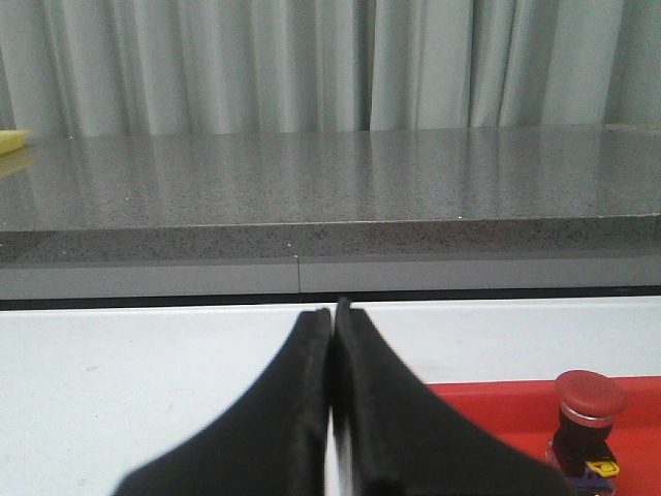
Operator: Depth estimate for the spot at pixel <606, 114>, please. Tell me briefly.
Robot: Roughly 102.0 cm from the viewpoint.
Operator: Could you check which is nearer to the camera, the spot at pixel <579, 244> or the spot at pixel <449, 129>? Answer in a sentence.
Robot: The spot at pixel <579, 244> is nearer.
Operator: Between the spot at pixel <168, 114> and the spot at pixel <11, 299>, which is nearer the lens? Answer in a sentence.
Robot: The spot at pixel <11, 299> is closer to the camera.
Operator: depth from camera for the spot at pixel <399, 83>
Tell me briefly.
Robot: Roughly 101.6 cm.
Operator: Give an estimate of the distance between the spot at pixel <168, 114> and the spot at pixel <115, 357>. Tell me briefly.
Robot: Somewhere around 68.7 cm.
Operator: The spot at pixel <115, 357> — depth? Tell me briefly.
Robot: Estimated at 49.1 cm.
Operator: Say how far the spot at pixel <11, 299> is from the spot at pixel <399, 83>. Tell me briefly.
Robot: Straight line: 75.7 cm.
